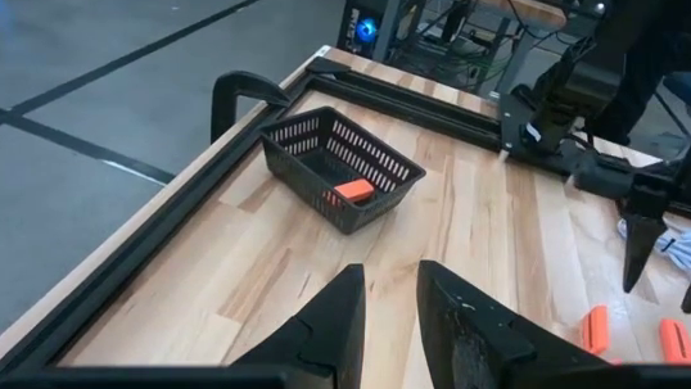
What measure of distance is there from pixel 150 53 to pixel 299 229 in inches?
96.19

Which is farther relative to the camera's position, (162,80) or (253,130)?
(162,80)

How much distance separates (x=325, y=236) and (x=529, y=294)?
0.706 ft

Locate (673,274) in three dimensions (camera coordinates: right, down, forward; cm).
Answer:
(40.0, 9.7, 48.8)

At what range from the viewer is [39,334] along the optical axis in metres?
0.273

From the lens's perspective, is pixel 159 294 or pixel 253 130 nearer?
pixel 159 294

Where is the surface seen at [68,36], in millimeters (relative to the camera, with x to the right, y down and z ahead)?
(-1560, -891, 2392)

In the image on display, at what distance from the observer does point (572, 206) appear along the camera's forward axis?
1.831 feet

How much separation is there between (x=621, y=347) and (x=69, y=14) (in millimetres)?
3217

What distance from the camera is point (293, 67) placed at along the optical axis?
2.684 m

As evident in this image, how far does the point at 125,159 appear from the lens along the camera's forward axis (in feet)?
5.584

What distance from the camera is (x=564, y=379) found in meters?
0.043

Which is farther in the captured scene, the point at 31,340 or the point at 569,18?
the point at 569,18

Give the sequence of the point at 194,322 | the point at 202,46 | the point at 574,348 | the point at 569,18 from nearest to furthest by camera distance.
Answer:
the point at 574,348
the point at 194,322
the point at 569,18
the point at 202,46

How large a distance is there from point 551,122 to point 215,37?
104.09 inches

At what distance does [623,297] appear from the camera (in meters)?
0.438

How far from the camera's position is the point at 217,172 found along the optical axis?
0.441 m

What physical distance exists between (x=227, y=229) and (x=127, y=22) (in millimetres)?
2849

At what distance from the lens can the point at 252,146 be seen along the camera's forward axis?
0.499 m

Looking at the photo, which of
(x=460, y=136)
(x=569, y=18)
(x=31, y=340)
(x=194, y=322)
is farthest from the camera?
(x=569, y=18)

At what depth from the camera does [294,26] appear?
10.623 feet

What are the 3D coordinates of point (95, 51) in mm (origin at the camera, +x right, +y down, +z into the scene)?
(-1366, -780, 2317)

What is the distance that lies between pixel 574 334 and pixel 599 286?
0.090m
